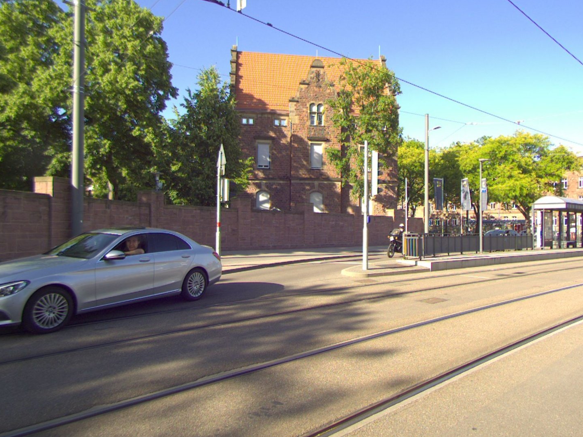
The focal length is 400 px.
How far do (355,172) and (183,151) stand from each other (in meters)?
22.4

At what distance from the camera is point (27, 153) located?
35.5 meters

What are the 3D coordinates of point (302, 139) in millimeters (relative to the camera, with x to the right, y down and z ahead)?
(1080, -7596, 40353)

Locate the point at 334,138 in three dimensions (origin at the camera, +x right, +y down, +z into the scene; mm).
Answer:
(4340, -7832, 40700)

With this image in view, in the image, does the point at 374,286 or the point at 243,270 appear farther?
the point at 243,270

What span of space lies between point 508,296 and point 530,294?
31.6 inches

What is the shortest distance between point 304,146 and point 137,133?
16.2 metres

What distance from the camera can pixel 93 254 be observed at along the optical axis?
6887 mm

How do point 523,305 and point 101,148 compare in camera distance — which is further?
point 101,148

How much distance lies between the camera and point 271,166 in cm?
4067

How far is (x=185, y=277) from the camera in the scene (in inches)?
316

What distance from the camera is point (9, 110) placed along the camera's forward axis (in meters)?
26.5

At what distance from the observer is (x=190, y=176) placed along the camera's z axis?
73.7ft

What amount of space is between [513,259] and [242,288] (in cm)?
1369

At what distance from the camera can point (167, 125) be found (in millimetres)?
22088

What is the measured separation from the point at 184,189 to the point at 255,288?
1539 cm

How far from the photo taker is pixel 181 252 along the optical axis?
314 inches

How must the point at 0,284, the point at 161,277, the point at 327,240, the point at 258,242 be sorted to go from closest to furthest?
the point at 0,284 → the point at 161,277 → the point at 258,242 → the point at 327,240

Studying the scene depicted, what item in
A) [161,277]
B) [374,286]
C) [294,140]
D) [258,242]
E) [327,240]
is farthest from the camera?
[294,140]

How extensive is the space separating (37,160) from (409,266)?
3245cm

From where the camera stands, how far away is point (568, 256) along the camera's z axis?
1977 cm

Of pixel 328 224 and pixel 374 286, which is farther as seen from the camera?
pixel 328 224

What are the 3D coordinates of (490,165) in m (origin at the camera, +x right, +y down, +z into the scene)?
(24.76, -6.30, 49.35)
